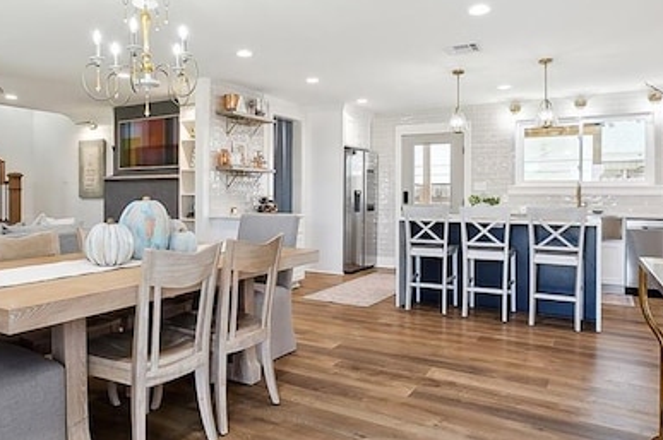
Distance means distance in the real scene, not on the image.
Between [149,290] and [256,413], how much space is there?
1.07 meters

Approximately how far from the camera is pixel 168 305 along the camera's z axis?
297 cm

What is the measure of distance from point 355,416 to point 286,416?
35 centimetres

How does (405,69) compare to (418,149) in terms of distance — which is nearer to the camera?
(405,69)

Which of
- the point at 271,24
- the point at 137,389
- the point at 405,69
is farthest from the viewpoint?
the point at 405,69

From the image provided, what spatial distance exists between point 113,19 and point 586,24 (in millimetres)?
3413

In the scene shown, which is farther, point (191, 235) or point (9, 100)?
point (9, 100)

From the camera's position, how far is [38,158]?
28.7 ft

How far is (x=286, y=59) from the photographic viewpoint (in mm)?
4649

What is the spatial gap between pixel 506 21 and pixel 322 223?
4045 millimetres

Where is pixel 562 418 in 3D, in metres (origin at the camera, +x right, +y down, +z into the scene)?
(1.15, 1.00, 2.75)

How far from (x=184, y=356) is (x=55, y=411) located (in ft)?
1.73

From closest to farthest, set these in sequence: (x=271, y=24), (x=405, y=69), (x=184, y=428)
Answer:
(x=184, y=428) < (x=271, y=24) < (x=405, y=69)

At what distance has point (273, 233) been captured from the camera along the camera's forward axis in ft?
12.2

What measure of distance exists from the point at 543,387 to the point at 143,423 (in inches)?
91.6

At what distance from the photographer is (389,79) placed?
561 cm

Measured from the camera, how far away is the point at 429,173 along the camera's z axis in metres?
7.72

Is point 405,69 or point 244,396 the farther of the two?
point 405,69

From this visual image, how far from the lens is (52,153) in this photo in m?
8.60

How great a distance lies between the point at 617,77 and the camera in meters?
5.70

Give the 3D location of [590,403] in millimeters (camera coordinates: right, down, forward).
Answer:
(1384, 991, 2967)

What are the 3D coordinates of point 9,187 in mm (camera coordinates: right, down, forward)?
(-5547, -560, 8159)

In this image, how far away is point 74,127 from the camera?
27.3ft
